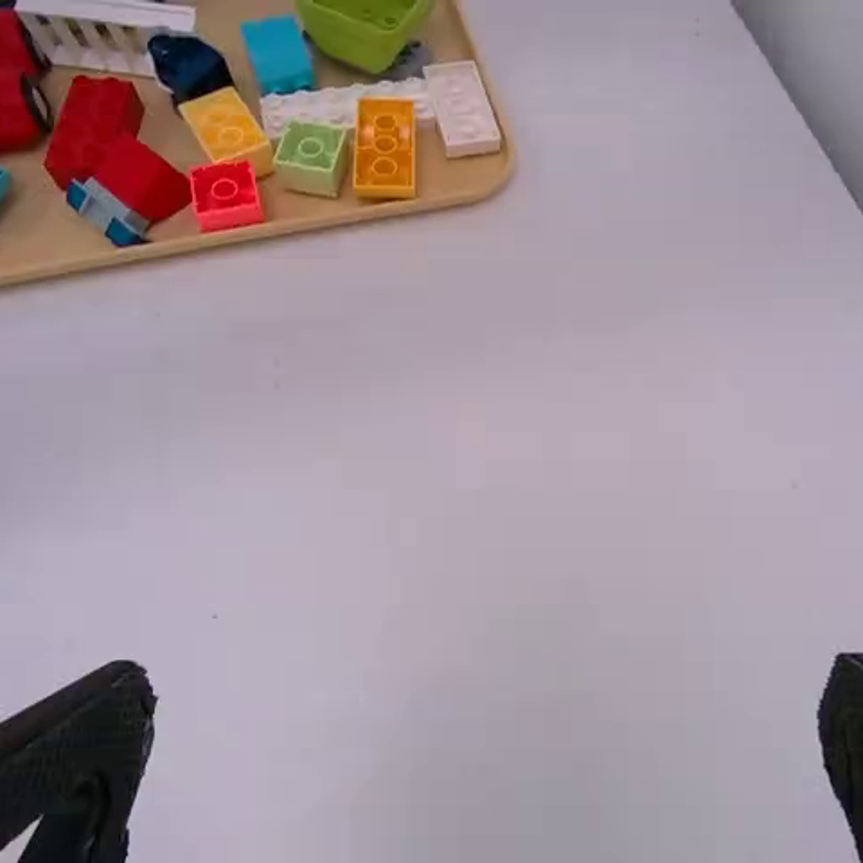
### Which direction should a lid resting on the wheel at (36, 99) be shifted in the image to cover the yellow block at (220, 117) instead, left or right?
Right.

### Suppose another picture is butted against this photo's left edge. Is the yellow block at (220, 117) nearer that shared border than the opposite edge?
Yes.

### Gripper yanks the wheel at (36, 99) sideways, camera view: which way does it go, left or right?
Right.

